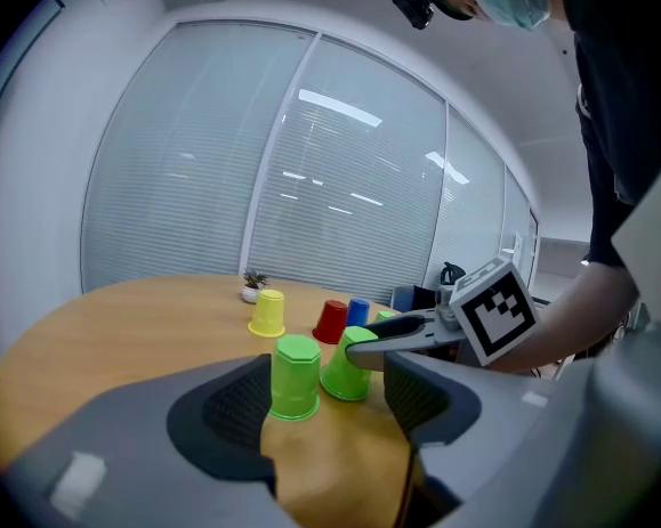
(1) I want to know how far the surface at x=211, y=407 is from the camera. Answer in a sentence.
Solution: I'd estimate 3.8 cm.
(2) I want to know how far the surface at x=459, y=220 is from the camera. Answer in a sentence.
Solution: I'd estimate 111.8 cm.
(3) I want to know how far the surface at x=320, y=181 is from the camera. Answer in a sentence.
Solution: I'd estimate 81.4 cm.
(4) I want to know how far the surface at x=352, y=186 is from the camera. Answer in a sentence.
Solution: I'd estimate 86.1 cm.
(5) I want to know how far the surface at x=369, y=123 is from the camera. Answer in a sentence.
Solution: I'd estimate 83.6 cm.
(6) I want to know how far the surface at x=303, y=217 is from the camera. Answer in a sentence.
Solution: I'd estimate 81.5 cm.
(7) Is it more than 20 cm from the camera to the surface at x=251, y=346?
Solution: Yes.
